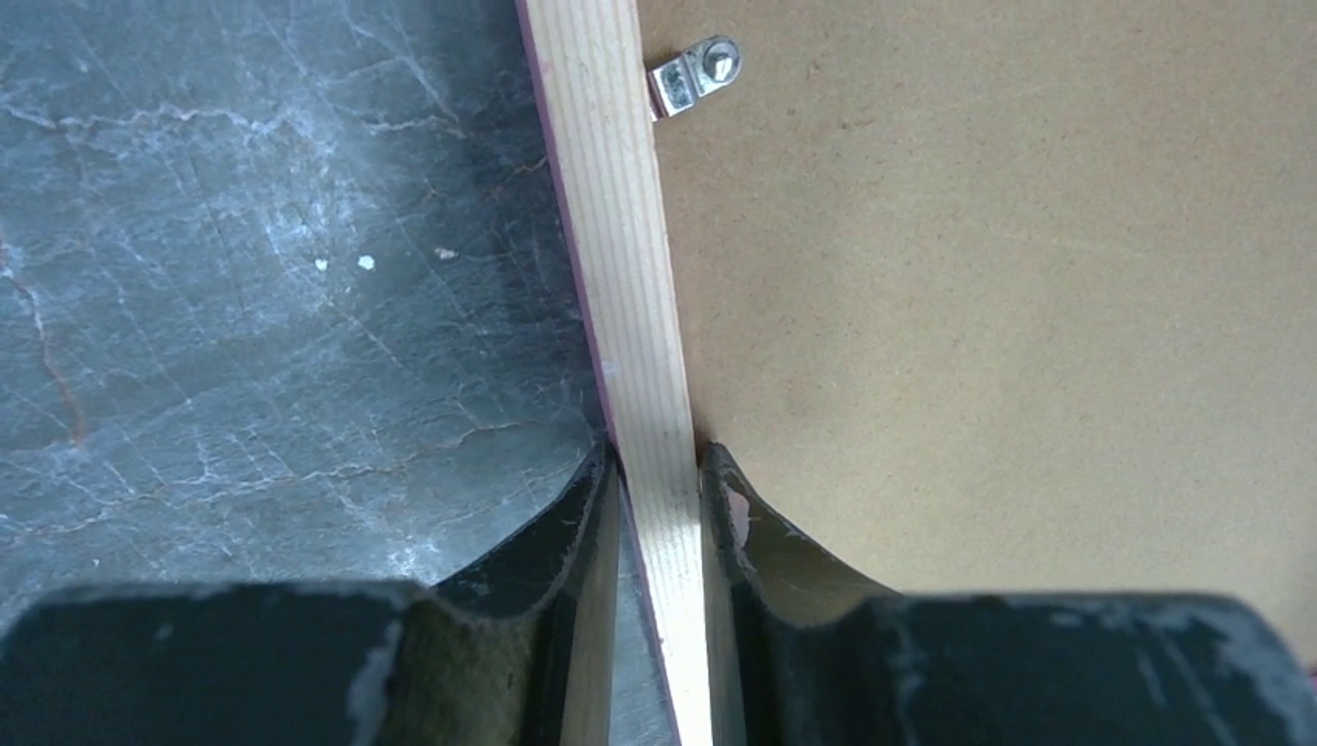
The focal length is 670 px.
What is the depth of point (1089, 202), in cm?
15.1
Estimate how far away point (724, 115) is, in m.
0.120
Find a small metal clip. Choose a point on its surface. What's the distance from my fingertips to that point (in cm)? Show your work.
Where the fingertips would meet: at (660, 459), depth ≈ 14.9 cm
Small metal clip: at (701, 70), depth ≈ 11.5 cm
Forward = object depth - fingertip depth = 11.5 - 14.9 = -3.4 cm
Right of the fingertips ≈ 0.7 cm
Down from the fingertips ≈ -7.1 cm
Distance = √(forward² + right² + down²) = √((-3.4)² + 0.7² + (-7.1)²) = 7.9 cm
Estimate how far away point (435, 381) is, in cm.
13.4
